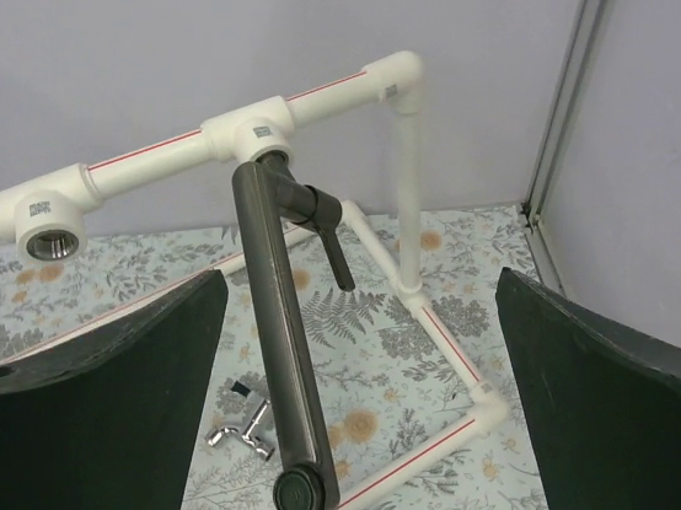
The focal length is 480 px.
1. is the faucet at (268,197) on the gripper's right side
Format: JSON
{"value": false}
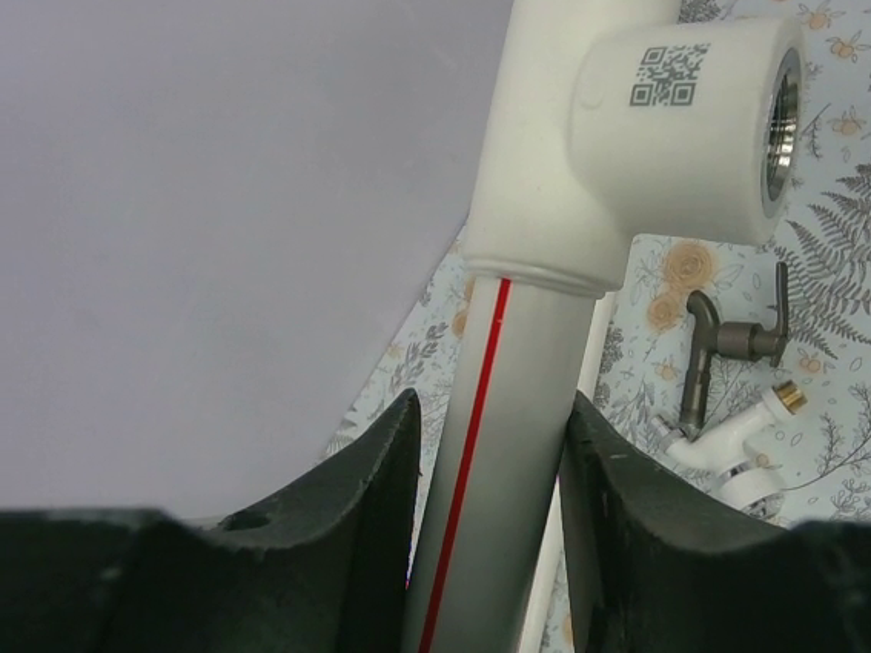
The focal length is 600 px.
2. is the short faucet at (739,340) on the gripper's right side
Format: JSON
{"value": true}
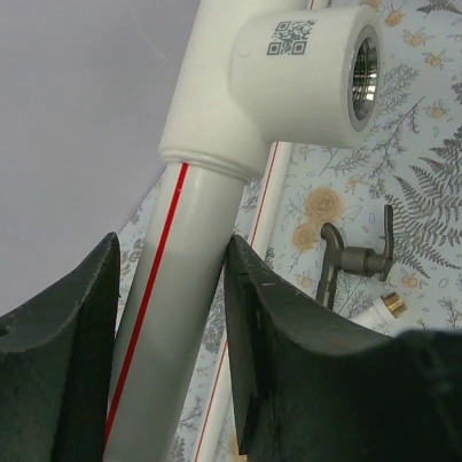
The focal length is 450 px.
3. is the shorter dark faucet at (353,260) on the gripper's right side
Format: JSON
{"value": true}
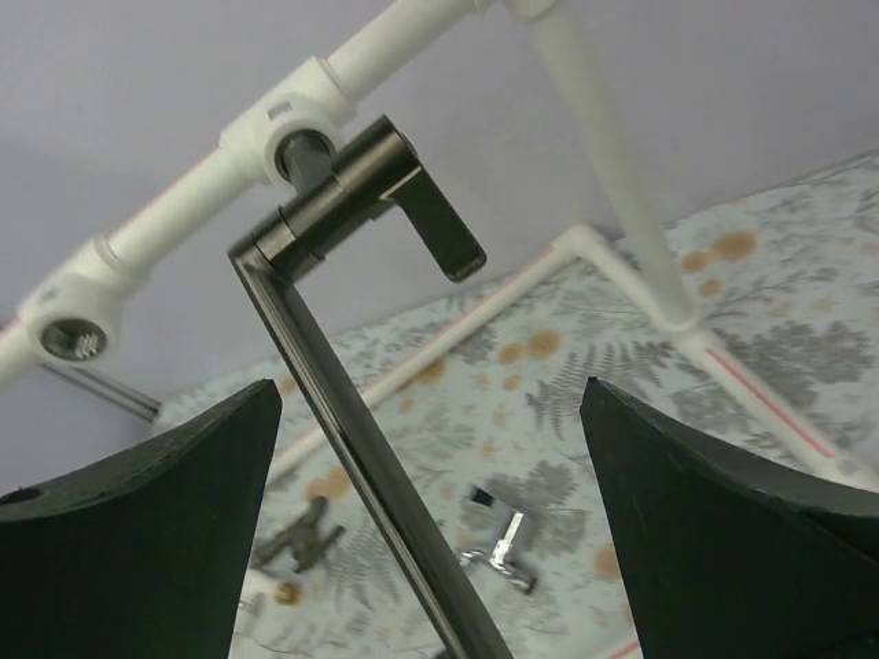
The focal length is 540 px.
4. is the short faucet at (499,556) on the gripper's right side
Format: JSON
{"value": true}
